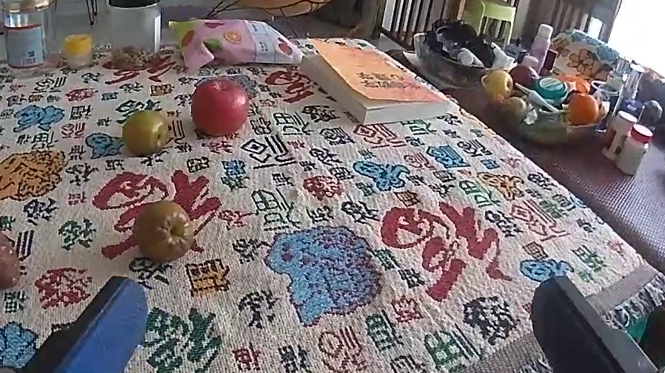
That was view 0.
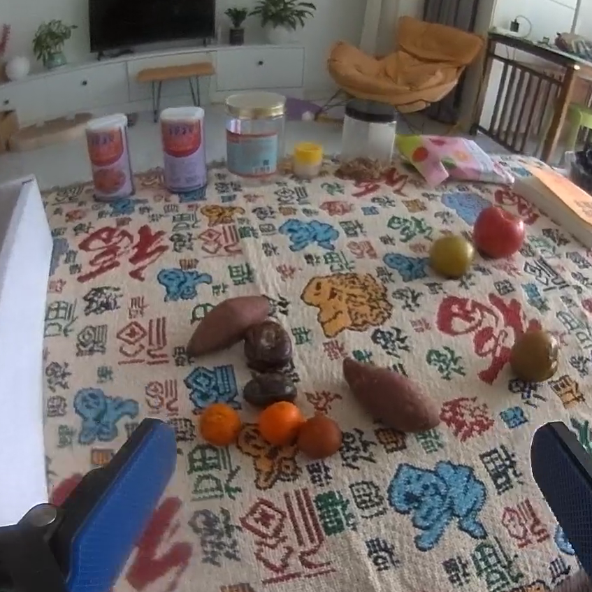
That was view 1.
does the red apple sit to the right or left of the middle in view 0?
left
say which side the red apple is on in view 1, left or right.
right
